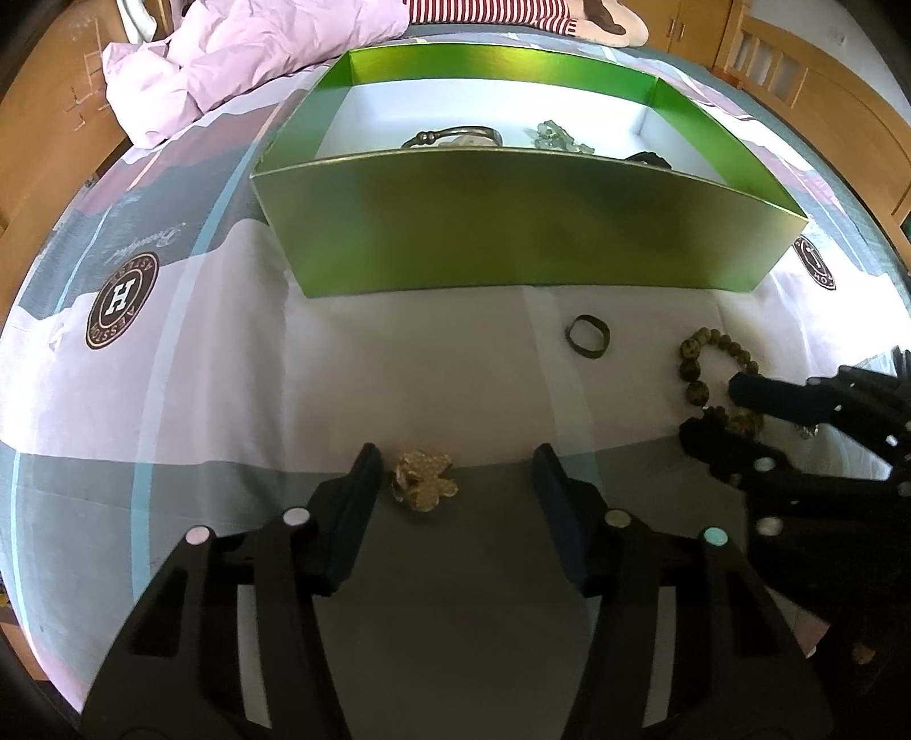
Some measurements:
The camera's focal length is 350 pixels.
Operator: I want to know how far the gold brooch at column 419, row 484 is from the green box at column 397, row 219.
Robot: 93mm.
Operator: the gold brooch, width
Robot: 21mm.
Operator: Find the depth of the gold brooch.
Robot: 111mm.
